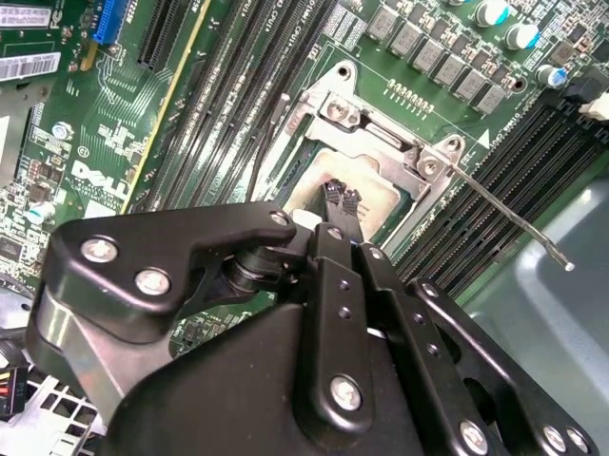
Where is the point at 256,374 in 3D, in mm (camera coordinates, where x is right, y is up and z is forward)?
(-8, -27, 67)

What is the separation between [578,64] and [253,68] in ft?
0.41

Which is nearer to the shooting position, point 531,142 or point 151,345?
point 151,345

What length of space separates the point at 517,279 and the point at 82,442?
260 mm

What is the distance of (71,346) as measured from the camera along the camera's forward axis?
69mm

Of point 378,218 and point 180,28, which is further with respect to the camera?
point 378,218

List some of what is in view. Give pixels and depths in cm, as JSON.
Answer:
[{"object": "thin metal rod lever", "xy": [514, 217], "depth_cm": 12.0}, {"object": "small shiny silver-grey square cpu", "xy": [381, 201], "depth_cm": 16.5}]

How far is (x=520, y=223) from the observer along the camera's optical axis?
0.387 ft

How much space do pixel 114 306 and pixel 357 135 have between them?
0.380 feet

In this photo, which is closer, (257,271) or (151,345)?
(151,345)

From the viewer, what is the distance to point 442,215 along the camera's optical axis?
0.17m

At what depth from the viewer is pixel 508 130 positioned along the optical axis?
0.514 ft

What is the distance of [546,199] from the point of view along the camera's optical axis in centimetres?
16.7

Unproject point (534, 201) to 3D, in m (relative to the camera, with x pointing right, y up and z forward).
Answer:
(0.105, 0.011, 0.169)

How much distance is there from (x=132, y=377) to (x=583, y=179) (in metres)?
0.19

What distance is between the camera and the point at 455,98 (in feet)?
0.50

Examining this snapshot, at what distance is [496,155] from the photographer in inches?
6.36

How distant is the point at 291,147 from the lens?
0.534 ft
